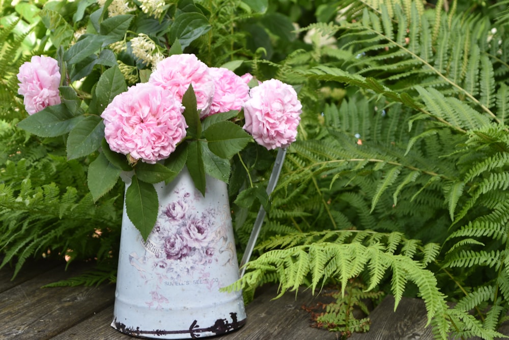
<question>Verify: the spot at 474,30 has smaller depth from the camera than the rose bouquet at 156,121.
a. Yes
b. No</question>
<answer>b</answer>
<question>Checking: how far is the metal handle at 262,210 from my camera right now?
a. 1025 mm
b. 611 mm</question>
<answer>a</answer>
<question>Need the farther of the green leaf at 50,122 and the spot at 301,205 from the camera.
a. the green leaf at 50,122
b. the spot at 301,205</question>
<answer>b</answer>
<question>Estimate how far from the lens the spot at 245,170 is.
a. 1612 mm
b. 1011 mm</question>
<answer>b</answer>
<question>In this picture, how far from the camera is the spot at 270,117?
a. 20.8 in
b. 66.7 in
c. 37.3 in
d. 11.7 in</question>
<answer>c</answer>
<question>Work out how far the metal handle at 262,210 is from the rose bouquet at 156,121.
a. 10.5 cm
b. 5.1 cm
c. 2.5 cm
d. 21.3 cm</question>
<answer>d</answer>
